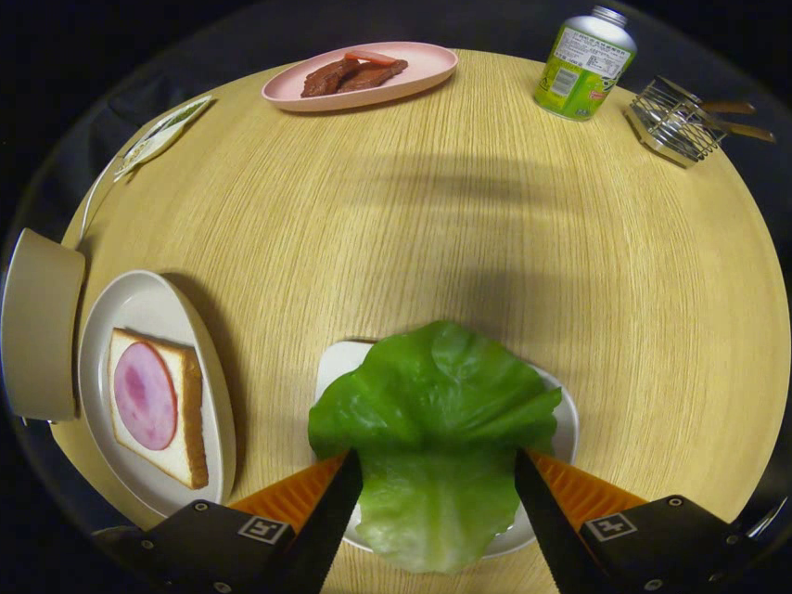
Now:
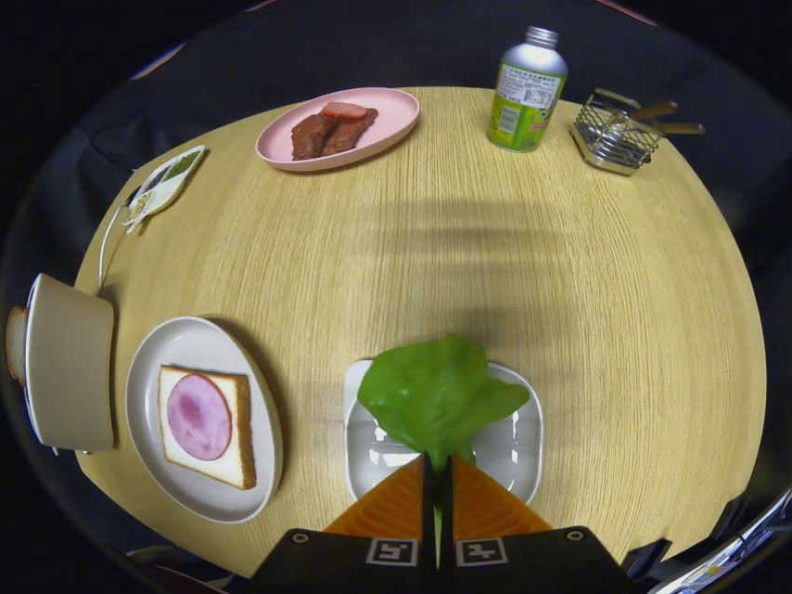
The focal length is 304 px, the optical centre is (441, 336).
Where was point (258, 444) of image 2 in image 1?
[208, 436]
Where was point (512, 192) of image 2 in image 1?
[562, 157]
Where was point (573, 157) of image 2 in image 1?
[628, 137]
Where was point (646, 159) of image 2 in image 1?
[704, 155]
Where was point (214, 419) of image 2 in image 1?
[158, 402]
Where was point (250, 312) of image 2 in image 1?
[215, 267]
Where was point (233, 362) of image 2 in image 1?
[182, 330]
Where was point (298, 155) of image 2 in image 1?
[307, 94]
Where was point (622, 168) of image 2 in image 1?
[681, 158]
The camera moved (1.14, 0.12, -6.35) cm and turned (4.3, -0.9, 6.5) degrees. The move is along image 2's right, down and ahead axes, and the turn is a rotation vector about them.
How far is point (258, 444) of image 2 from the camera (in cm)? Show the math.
Match in image 1: (208, 436)
Lens distortion: too large to triangulate
Depth by eye ≈ 20.1 cm
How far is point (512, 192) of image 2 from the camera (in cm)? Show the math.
Match in image 1: (562, 157)
Lens distortion: too large to triangulate
Depth by eye ≈ 26.6 cm
